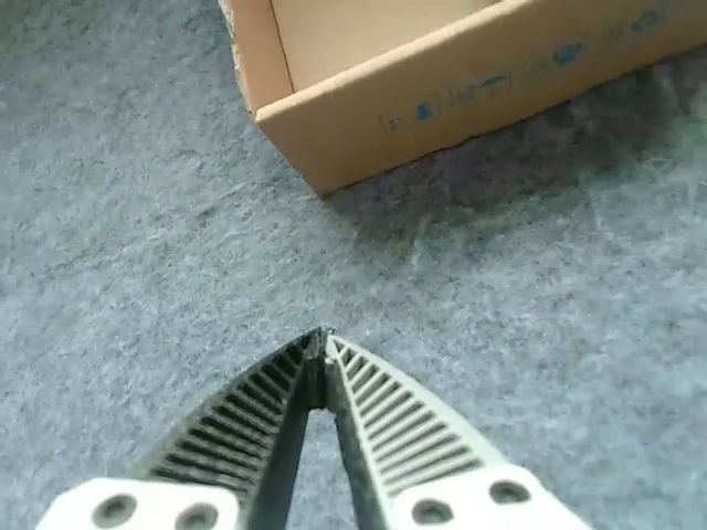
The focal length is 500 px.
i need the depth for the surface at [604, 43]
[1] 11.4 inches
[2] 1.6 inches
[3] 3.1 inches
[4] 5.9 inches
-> 4
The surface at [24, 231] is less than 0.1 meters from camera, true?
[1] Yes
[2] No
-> 2
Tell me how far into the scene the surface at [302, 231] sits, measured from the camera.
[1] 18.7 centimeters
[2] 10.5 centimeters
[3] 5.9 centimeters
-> 1
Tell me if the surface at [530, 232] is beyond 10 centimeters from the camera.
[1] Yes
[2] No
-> 1
